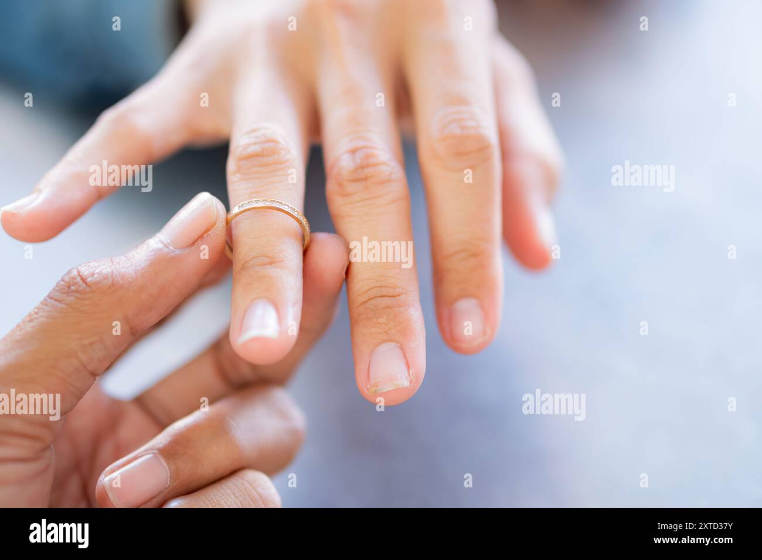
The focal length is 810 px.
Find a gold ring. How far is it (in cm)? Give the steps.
Location: (273, 207)
Endpoints: (228, 217), (306, 218)
Size in pixels = √((306 - 228)² + (218 - 217)²) = 78 px
Actual size ≈ 1.9 cm
Distance = focal length × actual size / size in pixels = 810 × 1.9 / 78 = 19.7 cm
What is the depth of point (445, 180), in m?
0.22
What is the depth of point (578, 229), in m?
0.28
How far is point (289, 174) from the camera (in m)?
0.21
